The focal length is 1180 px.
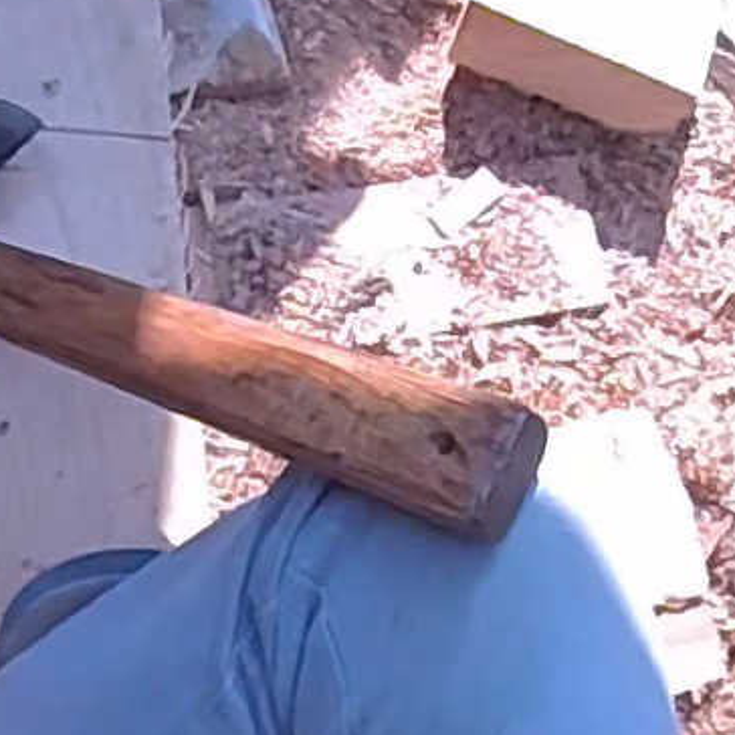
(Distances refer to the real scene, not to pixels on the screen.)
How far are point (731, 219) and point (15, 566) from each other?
0.388m

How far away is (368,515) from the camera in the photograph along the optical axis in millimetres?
377

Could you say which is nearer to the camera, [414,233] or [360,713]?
[360,713]

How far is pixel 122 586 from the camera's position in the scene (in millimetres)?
447

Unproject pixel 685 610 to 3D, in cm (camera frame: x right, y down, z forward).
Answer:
(14.0, 10.6, 52.6)

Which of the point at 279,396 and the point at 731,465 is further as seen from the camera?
the point at 731,465

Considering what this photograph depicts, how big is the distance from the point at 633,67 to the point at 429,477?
0.284 meters

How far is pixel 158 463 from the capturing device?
1.704ft

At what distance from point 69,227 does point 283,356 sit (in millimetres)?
200

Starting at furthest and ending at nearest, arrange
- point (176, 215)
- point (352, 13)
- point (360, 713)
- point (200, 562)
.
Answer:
1. point (352, 13)
2. point (176, 215)
3. point (200, 562)
4. point (360, 713)

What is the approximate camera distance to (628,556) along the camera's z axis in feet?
1.722

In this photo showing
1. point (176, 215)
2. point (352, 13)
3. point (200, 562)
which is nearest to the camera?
point (200, 562)

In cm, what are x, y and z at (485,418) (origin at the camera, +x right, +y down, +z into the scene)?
(3.4, 1.5, 34.5)

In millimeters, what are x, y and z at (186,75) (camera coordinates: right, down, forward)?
(-89, -143, 569)

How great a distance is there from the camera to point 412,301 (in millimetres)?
567

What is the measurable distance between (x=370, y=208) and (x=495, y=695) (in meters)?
0.285

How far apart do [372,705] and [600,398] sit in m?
0.254

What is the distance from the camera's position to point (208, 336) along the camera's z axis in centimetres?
39.6

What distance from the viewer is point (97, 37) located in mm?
551

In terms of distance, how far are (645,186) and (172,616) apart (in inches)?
13.12

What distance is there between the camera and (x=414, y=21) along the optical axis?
24.41 inches

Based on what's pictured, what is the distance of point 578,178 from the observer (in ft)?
1.956

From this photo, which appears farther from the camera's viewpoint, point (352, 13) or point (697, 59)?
point (352, 13)
